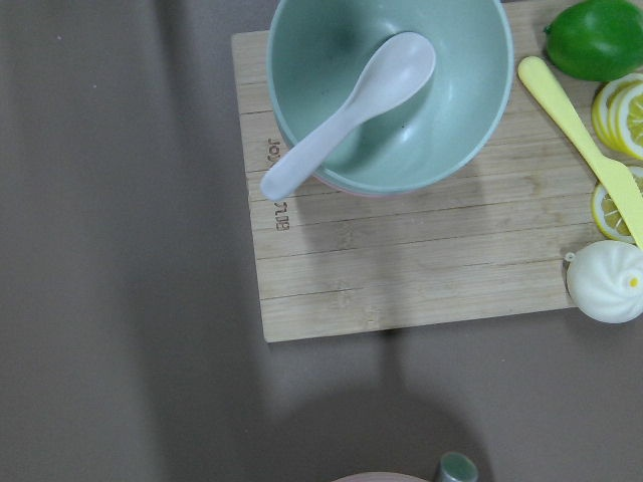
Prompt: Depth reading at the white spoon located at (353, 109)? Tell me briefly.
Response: The camera is 26.9 centimeters from the white spoon located at (353, 109).

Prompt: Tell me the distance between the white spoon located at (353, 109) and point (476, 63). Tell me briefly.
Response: 8.0 centimeters or so.

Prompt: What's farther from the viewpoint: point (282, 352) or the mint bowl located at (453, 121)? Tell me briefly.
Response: Point (282, 352) is more distant.

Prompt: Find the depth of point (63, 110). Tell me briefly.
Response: Its depth is about 36.6 centimeters.

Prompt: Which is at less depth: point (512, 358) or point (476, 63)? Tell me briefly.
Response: I'd say point (476, 63).

